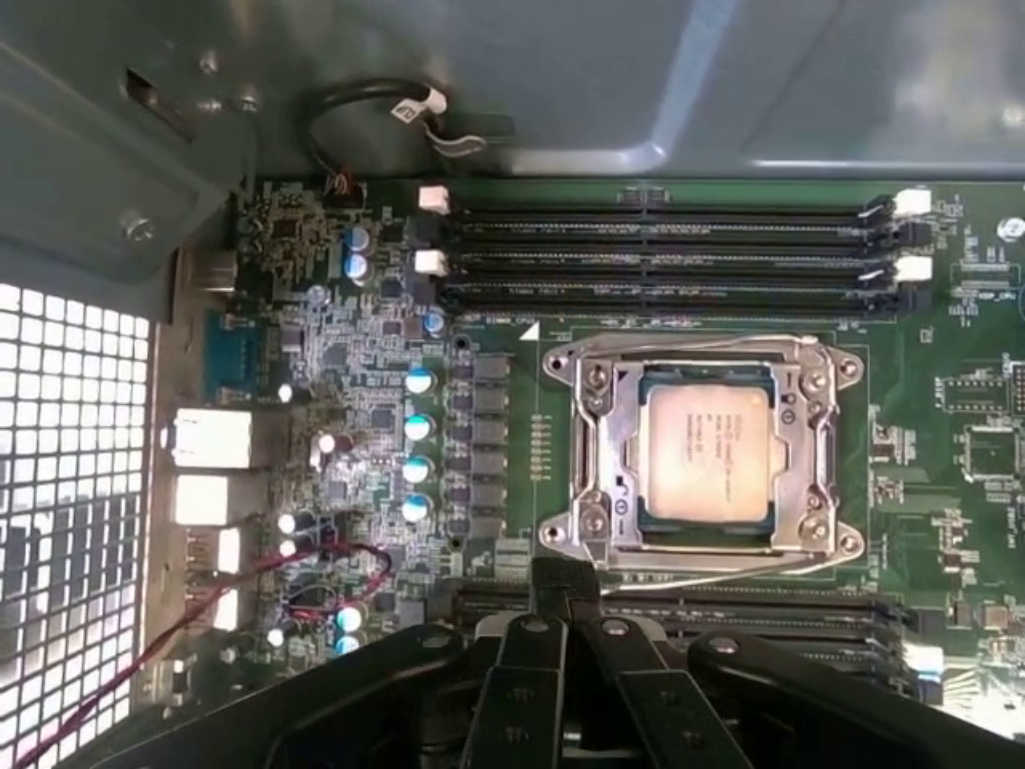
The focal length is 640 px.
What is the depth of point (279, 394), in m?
0.21
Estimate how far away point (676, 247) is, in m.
0.20
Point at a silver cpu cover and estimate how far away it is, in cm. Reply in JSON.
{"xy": [702, 431], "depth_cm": 19.6}
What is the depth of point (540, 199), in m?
0.21
